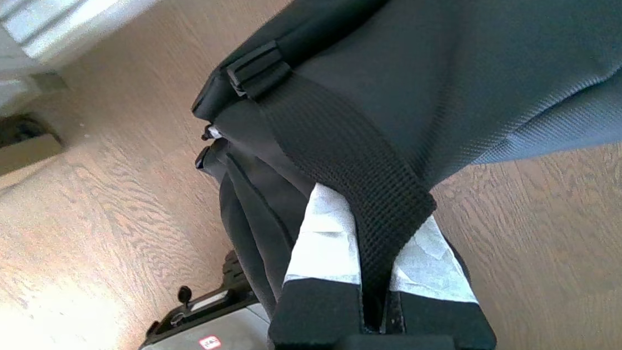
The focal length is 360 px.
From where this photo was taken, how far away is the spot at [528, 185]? 0.652 m
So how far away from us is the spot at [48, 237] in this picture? 0.798 m
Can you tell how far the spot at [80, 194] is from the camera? 0.744 m
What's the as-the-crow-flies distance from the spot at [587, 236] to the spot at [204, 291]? 0.789 m
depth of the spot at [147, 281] 0.796 m
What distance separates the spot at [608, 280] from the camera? 0.688 m
